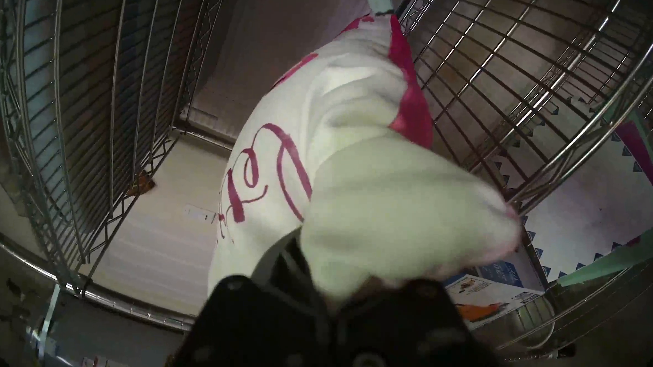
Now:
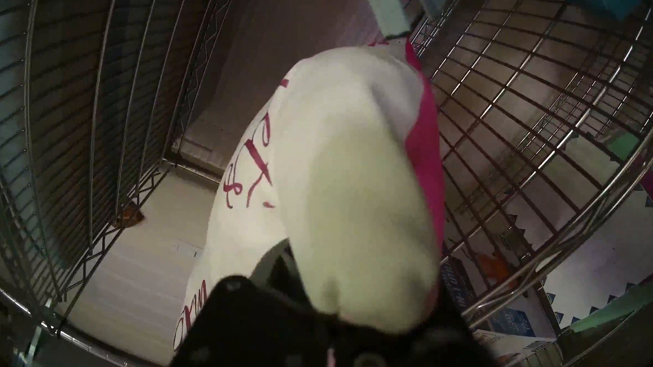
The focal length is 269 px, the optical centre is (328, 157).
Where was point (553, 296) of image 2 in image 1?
[540, 251]
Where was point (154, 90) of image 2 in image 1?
[164, 60]
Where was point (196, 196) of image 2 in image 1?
[204, 162]
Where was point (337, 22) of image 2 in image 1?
out of view
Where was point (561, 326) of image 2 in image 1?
[549, 280]
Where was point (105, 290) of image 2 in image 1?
[119, 258]
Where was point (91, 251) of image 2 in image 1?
[112, 215]
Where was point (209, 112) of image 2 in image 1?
[214, 80]
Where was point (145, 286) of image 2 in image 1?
[158, 251]
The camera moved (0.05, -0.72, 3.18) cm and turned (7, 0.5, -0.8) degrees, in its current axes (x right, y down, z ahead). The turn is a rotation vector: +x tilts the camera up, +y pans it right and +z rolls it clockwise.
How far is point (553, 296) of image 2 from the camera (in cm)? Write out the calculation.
Same point in image 1: (540, 251)
Lens distortion: too large to triangulate
Estimated depth: about 37.1 cm
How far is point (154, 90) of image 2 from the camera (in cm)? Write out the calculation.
Same point in image 1: (164, 60)
Lens distortion: too large to triangulate
Estimated depth: about 38.7 cm
